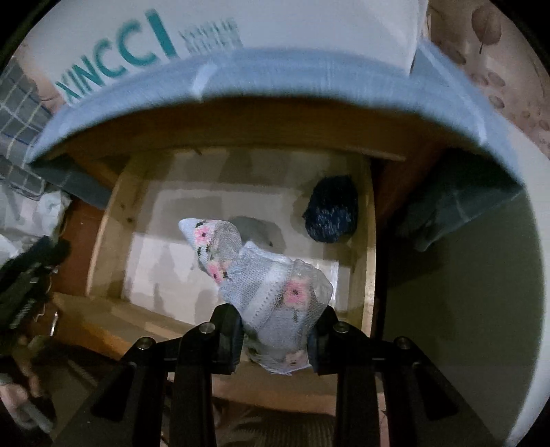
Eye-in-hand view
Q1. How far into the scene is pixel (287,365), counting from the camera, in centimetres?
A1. 9.4 cm.

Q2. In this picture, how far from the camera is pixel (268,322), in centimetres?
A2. 9.1 cm.

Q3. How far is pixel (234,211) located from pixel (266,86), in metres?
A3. 0.246 m.

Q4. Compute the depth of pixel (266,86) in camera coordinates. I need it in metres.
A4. 0.061 m.

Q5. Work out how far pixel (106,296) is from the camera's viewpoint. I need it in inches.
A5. 9.5 in.

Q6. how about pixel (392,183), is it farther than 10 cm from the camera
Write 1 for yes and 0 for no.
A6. 1

